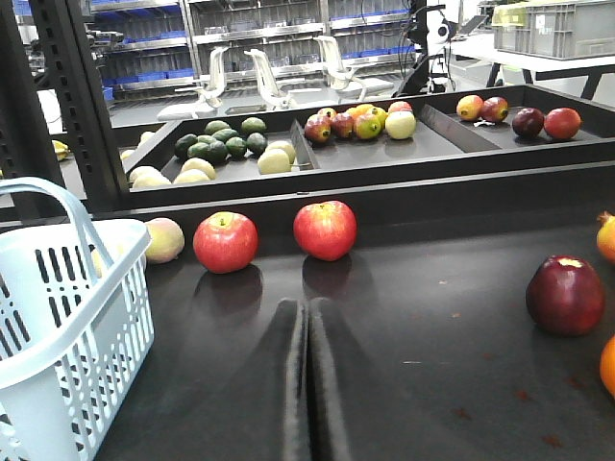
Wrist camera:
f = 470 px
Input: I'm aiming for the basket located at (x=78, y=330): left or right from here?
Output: Left.
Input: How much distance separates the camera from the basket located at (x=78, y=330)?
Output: The camera is 378 millimetres from the basket located at (x=78, y=330).
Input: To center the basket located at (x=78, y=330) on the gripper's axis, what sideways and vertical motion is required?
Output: To line the gripper up with the basket located at (x=78, y=330) in its own frame, it should move 176 millimetres to the left and 148 millimetres down.
